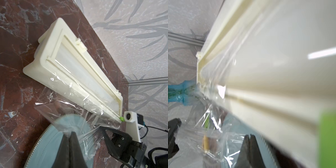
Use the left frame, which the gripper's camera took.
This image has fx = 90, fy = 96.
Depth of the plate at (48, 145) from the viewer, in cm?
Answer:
18.2cm
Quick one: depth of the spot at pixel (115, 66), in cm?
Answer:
59.7cm
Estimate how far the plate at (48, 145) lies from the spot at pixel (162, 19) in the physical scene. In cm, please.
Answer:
54.5cm
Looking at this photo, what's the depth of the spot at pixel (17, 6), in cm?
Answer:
16.5cm
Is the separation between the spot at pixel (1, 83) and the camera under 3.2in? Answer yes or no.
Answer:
no
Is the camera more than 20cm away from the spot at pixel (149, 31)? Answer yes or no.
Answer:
yes
